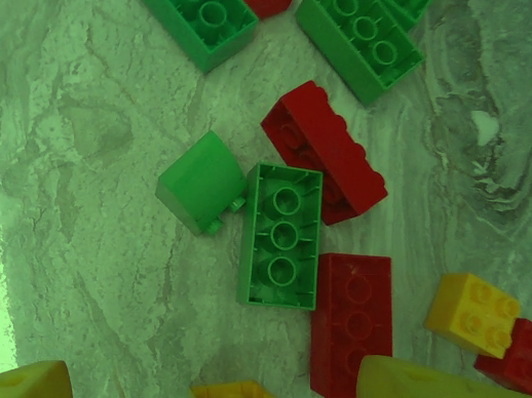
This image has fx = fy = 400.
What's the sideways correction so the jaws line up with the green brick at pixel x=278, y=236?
3.1 centimetres right
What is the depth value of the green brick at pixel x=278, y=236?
about 18.7 centimetres
